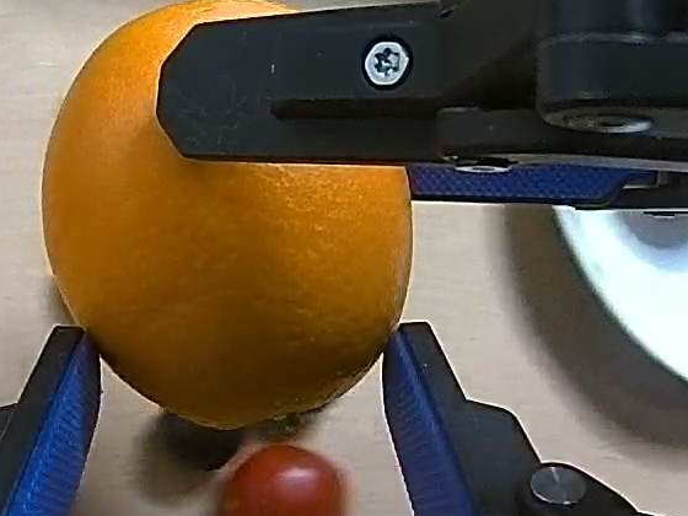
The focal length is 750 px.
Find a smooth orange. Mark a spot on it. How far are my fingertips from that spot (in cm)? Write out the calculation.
Where the fingertips would meet: pixel (240, 342), depth ~ 13.1 cm
Smooth orange: pixel (240, 294), depth ~ 10.7 cm
Forward = object depth - fingertip depth = 10.7 - 13.1 = -2.4 cm
Right of the fingertips ~ 0.0 cm
Down from the fingertips ~ -1.3 cm
Distance = sqrt(forward**2 + right**2 + down**2) = sqrt((-2.4)**2 + 0.0**2 + (-1.3)**2) = 2.7 cm
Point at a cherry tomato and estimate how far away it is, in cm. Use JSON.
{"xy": [280, 499], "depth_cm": 18.0}
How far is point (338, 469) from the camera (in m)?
0.19
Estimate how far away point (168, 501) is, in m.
0.19
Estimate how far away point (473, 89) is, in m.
0.07
